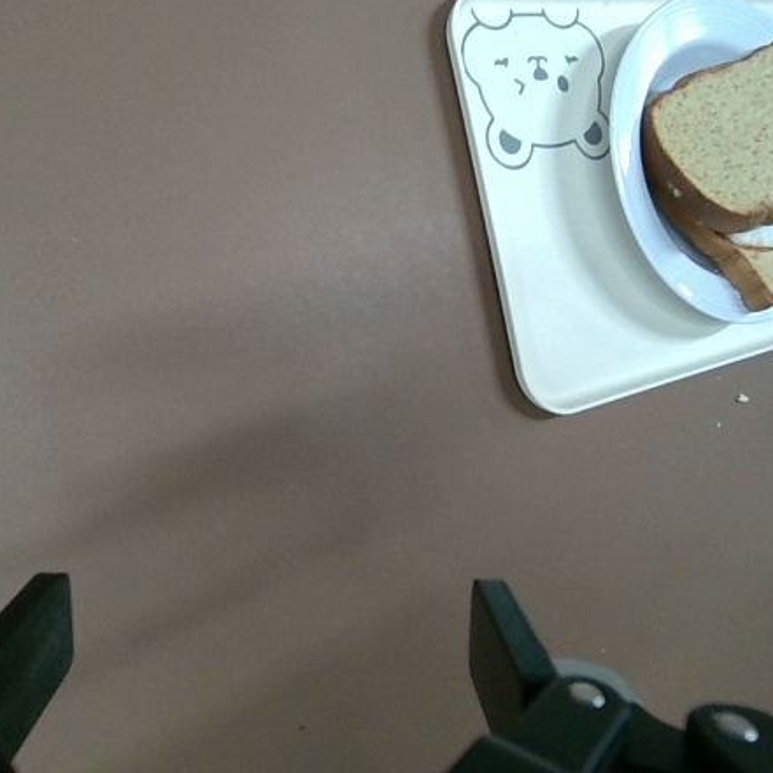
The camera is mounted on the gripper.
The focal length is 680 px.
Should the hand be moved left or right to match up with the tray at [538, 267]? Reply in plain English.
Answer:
The tray at [538, 267] is positioned to the gripper's right.
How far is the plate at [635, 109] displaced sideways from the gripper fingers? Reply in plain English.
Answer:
Centering the tool tip on the plate at [635, 109] calls for a sideways translation of 21.0 cm right.
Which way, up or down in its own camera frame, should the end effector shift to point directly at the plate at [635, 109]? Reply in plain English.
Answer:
Judging by the wrist camera, the tool tip reaches alignment with the plate at [635, 109] by moving up.
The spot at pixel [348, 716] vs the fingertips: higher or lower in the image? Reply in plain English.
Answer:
The spot at pixel [348, 716] is lower in the image.
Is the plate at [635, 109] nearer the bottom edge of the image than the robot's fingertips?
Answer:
No.
